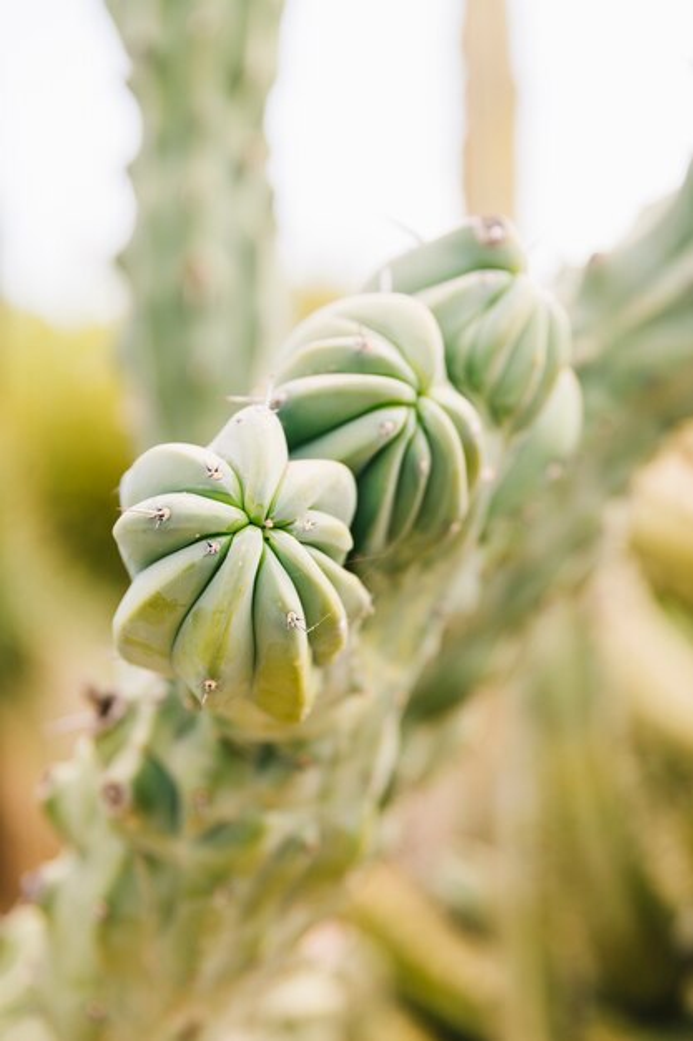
### Find the true width of the ribbed cactus segment at x=236, y=569. Answer in centimetres. Tell me briefly.
I'd say 4.3 cm.

